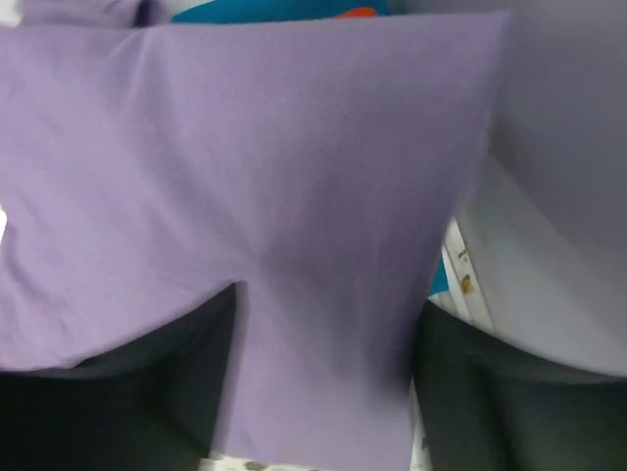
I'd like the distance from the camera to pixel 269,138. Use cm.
14.7 cm.
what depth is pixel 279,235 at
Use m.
0.153 m.
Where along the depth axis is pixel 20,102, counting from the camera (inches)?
8.1 in.
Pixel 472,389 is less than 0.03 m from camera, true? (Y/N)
N.
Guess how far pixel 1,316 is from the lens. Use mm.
262 mm.
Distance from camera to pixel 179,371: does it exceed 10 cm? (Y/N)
N.
